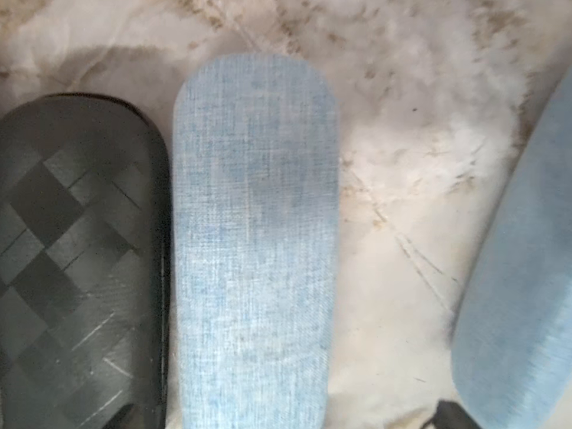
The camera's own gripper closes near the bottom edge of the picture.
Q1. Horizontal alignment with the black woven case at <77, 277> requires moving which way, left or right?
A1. Left

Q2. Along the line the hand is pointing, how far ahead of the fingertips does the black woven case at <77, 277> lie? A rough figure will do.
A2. ~5 centimeters

